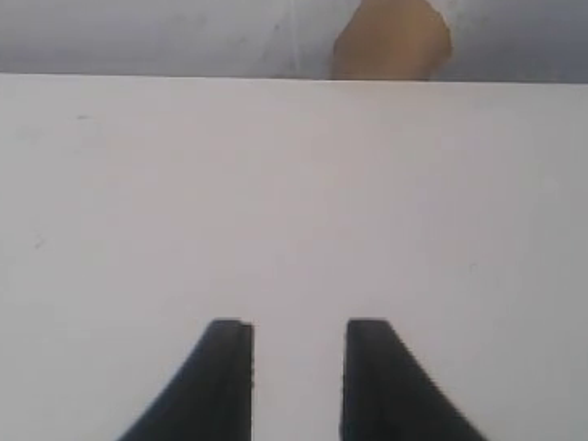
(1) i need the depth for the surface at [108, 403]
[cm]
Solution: The surface at [108, 403] sits about 37.6 cm away.
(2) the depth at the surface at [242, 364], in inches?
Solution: 4.1 in from the camera.
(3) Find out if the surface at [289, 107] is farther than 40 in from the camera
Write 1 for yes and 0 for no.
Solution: 0
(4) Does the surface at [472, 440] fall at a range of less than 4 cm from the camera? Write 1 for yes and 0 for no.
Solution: 0
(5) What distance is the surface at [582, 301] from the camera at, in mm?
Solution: About 435 mm from the camera.
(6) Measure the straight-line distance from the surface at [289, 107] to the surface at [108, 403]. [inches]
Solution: That's roughly 13.9 in.
